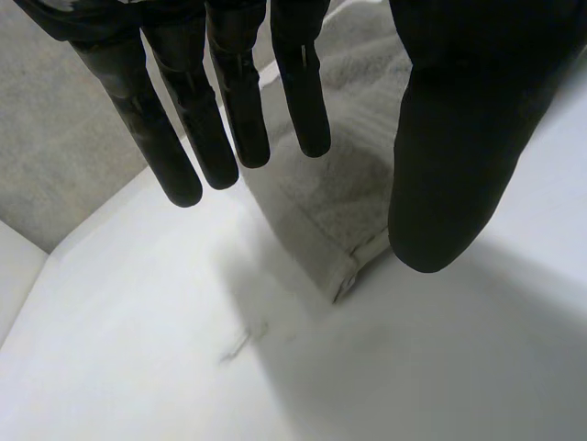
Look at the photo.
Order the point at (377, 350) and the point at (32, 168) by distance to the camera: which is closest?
the point at (377, 350)
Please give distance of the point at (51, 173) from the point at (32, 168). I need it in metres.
0.027 m
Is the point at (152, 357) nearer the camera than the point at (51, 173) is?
yes
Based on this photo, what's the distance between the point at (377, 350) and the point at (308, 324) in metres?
0.034 m
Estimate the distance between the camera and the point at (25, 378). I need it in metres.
0.291 m
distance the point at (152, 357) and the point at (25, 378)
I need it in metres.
0.174 m
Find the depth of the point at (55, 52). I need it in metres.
0.550 m
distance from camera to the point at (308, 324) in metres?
0.149 m
